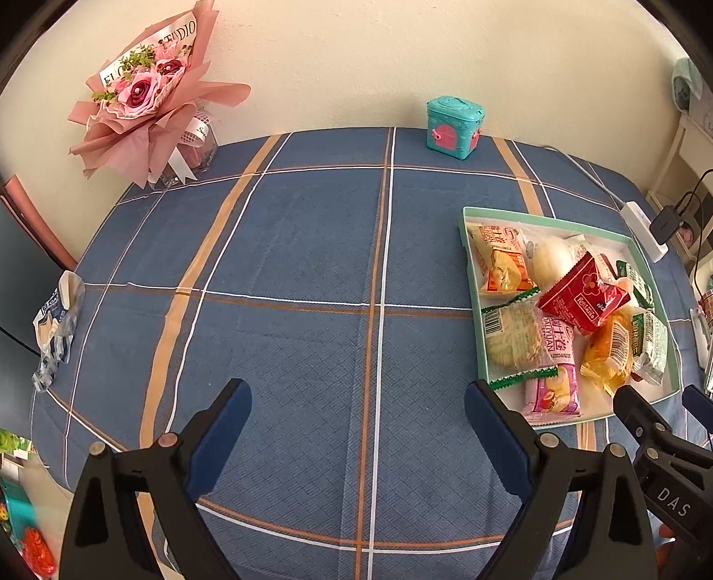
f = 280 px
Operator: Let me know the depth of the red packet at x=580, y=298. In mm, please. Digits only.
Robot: 178
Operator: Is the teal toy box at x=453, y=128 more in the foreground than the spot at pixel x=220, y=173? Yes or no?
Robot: yes
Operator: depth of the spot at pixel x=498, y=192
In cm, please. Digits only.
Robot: 33.4
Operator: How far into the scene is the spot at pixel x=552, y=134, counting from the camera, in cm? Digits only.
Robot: 39.3
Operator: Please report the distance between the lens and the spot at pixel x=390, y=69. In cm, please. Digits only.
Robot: 36.8
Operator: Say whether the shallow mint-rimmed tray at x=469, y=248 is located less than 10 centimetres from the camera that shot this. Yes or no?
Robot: no
